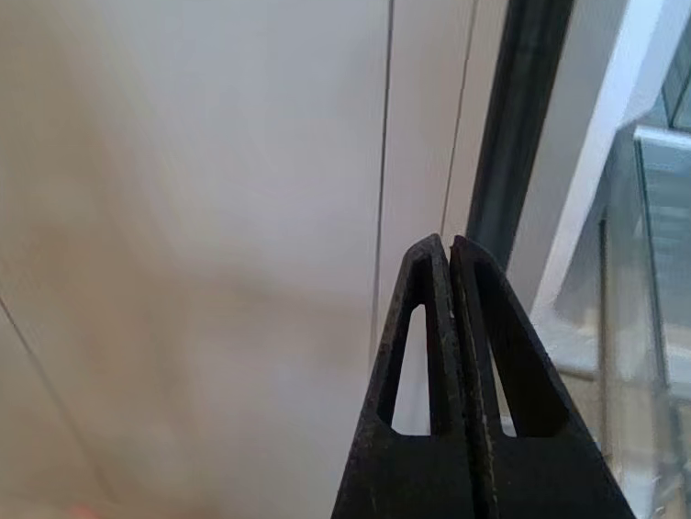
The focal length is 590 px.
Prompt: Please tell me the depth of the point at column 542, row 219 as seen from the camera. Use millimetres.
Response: 442

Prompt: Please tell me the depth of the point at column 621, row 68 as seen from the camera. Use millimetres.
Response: 365

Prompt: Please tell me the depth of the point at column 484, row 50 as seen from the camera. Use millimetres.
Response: 392

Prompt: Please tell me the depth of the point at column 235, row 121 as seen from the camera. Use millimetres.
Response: 483

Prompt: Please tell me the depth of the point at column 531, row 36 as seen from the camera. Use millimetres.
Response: 377

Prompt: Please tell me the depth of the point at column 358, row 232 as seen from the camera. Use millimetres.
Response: 525

